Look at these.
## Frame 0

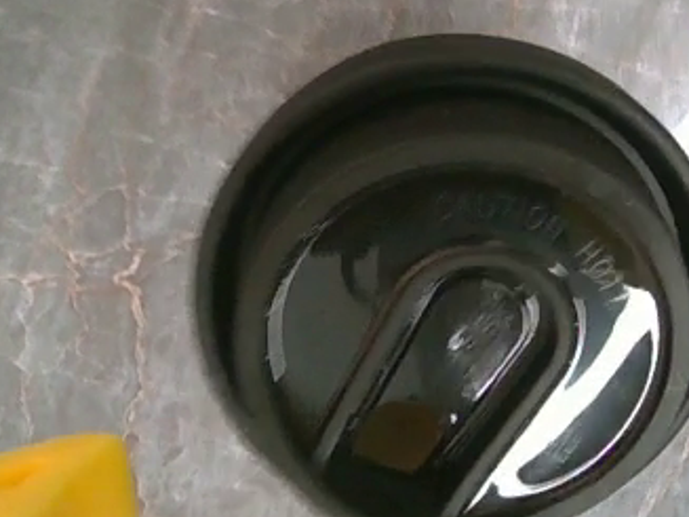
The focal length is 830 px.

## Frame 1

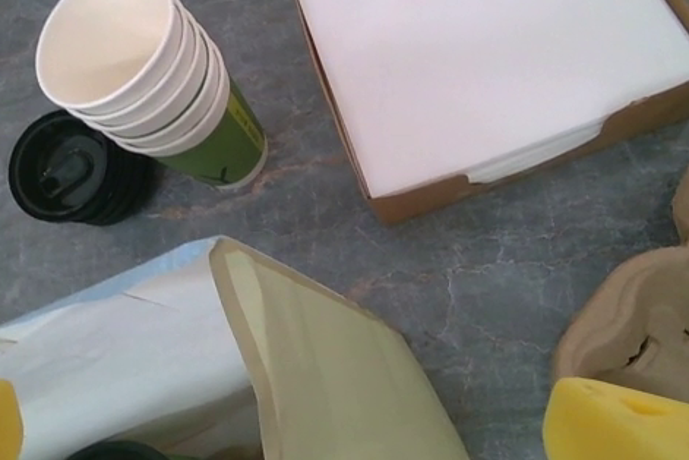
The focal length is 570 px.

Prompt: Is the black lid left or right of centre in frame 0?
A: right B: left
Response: A

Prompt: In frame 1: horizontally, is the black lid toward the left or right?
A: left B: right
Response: A

